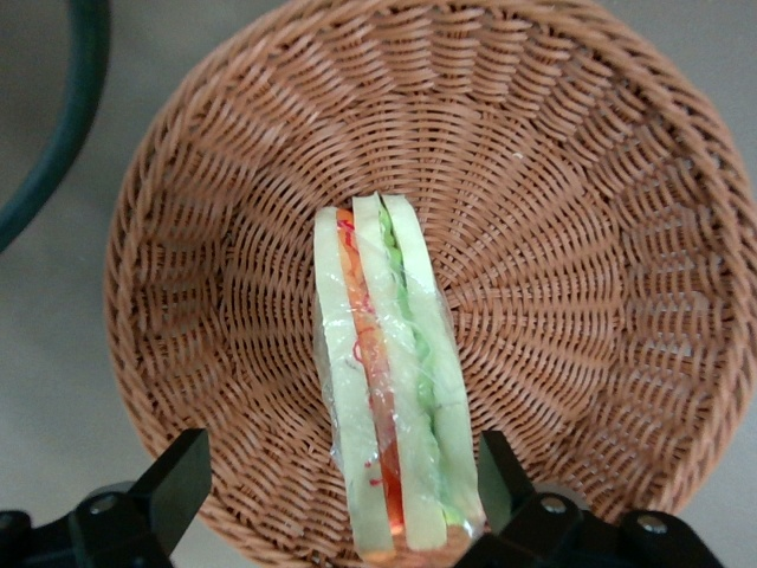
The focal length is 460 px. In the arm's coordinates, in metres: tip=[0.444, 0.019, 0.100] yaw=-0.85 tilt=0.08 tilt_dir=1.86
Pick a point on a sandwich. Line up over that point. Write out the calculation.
Sandwich: pixel (388, 380)
Spot straight below the gripper: (347, 437)
Error right in the image ≈ 0.015 m
Error up in the image ≈ 0.019 m
Image right, in the arm's axes = (cos(yaw), sin(yaw)) = (cos(-0.85), sin(-0.85)) = (0.660, -0.751)
Image up, in the arm's axes = (-sin(yaw), cos(yaw)) = (0.751, 0.660)
Move = error right × image right + error up × image up = 0.015 × (0.660, -0.751) + 0.019 × (0.751, 0.660) = (0.024, 0.001) m
New position = tip + move = (0.444, 0.019) + (0.024, 0.001) = (0.468, 0.020) m
Length of the move = √(0.024² + 0.001²) = 0.024 m
Already lined up (within 0.02 m)? 0.024 ≥ 0.02, so no
